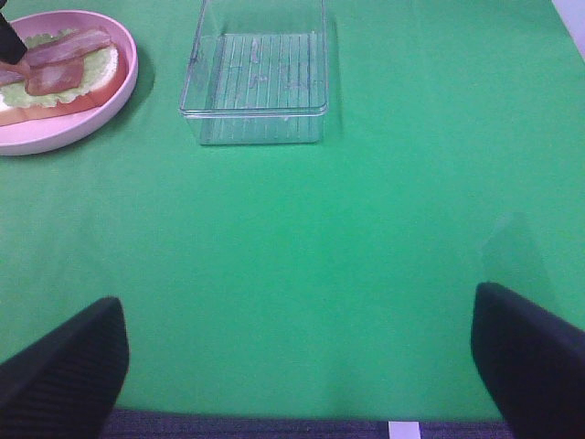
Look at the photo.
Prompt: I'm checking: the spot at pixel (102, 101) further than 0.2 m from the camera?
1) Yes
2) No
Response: 1

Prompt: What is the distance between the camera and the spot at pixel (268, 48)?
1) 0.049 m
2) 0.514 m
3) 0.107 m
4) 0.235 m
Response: 2

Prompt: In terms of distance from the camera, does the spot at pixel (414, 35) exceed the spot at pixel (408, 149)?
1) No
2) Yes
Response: 2

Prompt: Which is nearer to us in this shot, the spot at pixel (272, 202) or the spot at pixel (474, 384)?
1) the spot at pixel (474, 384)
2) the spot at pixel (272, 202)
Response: 1

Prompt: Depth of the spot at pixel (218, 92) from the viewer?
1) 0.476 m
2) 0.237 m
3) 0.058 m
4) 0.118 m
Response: 1

